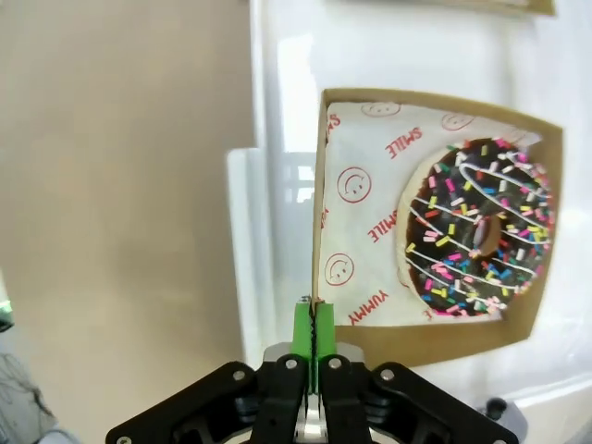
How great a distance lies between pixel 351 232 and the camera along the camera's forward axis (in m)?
0.179

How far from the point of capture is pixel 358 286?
7.32 inches

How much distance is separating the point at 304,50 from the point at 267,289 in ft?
0.432

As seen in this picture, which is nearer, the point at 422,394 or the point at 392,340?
the point at 422,394

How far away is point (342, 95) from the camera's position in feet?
0.524

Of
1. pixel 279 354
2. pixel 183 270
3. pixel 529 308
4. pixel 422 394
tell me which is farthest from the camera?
pixel 183 270

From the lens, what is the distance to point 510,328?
171 mm

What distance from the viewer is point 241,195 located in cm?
17.0

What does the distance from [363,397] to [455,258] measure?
0.091m

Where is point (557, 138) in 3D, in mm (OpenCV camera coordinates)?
(145, -50, 142)

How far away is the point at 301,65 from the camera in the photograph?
0.540ft

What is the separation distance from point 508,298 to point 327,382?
12.1cm

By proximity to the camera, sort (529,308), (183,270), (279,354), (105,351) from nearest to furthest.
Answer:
(279,354) < (529,308) < (183,270) < (105,351)

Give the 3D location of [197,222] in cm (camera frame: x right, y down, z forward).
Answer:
(-6.2, -0.4, 20.3)

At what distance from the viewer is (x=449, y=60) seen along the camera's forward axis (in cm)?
15.7

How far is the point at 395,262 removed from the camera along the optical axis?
18.0cm

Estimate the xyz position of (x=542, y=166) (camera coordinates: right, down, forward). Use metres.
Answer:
(0.134, -0.034, 0.147)

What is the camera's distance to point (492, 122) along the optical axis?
0.492ft

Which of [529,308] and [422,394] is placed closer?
[422,394]

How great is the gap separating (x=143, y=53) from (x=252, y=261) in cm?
15.2

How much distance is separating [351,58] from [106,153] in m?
0.166

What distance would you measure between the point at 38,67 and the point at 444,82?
0.964 feet
